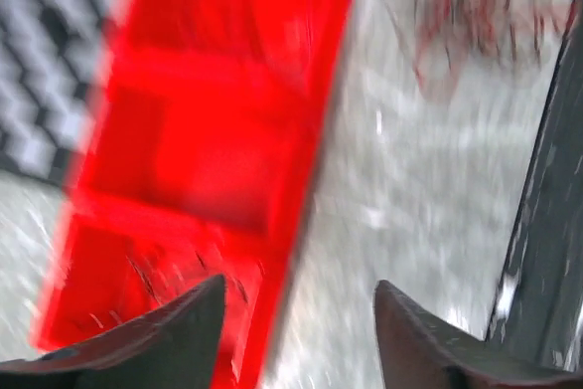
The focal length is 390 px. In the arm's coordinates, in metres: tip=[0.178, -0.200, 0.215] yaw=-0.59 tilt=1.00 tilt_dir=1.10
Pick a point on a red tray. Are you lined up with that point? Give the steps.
Red tray: pixel (189, 188)
Where the gripper would land if it went straight down: (349, 287)
Error right in the image ≈ -0.156 m
Error up in the image ≈ 0.092 m
Image right, in the arm's axes = (cos(yaw), sin(yaw)) = (cos(-0.59), sin(-0.59)) = (0.831, -0.556)
Image up, in the arm's axes = (-sin(yaw), cos(yaw)) = (0.556, 0.831)
Move = error right * image right + error up * image up = -0.156 * (0.831, -0.556) + 0.092 * (0.556, 0.831) = (-0.078, 0.163) m
New position = tip + move = (0.178, -0.200) + (-0.078, 0.163) = (0.100, -0.037) m
Length of the move = sqrt((-0.078)^2 + 0.163^2) = 0.181 m
Lined up (within 0.02 m)? 0.181 >= 0.02, so no
